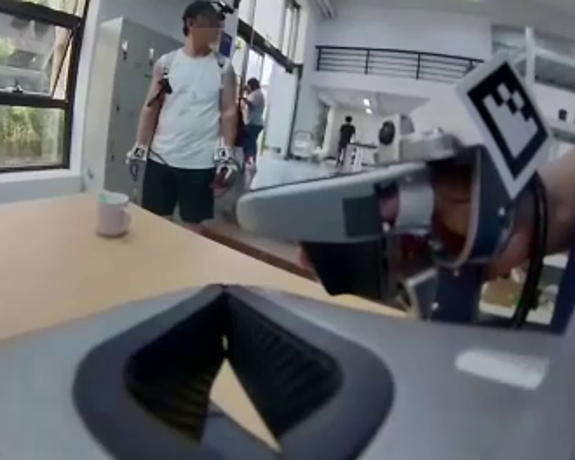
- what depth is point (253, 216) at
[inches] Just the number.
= 4.7
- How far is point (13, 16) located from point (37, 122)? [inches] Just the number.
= 40.1
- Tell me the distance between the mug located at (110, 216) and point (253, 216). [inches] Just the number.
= 22.2
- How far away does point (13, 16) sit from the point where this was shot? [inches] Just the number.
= 33.4
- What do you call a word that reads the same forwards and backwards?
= A word that reads the same both ways is called a palindrome.
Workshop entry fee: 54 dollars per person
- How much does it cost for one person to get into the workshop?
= Entry to the workshop costs 54 dollars per person.
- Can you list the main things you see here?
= Table, mug, people, lockers, window, railing, gripper, black-and-white marker
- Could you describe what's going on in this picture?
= A gripper is seen up close over a light wooden table, with another device carrying a black-and-white square marker beside it. A person in a white sleeveless top and dark shorts stands beyond the table wearing devices on both hands. Other people are farther back in a bright, open room with large windows and an upper railing.
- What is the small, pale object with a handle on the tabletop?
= A mug
